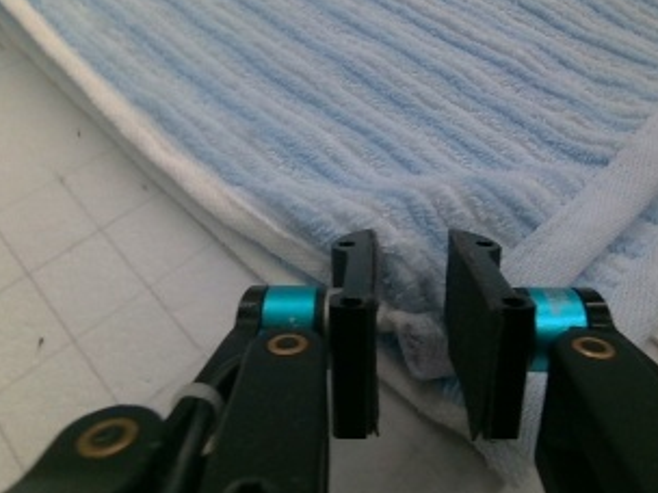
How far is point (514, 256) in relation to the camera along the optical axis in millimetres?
106

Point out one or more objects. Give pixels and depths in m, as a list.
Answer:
- towel (416, 128): 0.145 m

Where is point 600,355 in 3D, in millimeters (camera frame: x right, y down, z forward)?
(38, 15, 63)

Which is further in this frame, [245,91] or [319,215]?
[245,91]

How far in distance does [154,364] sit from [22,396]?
0.091 feet

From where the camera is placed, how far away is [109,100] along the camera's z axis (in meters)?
0.15

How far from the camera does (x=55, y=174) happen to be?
0.14m

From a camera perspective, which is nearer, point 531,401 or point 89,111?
point 531,401

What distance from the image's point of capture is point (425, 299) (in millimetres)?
99

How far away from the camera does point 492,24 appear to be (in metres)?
0.17

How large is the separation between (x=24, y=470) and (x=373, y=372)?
0.251 feet

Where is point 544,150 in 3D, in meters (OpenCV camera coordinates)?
(0.067, -0.030, 0.141)

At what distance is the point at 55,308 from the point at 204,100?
7.5 cm

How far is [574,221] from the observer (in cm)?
12.4

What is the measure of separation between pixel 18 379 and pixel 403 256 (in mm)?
89

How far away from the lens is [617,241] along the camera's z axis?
12.3cm

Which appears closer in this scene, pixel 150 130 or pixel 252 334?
pixel 252 334

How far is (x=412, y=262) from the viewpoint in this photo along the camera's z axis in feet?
0.33
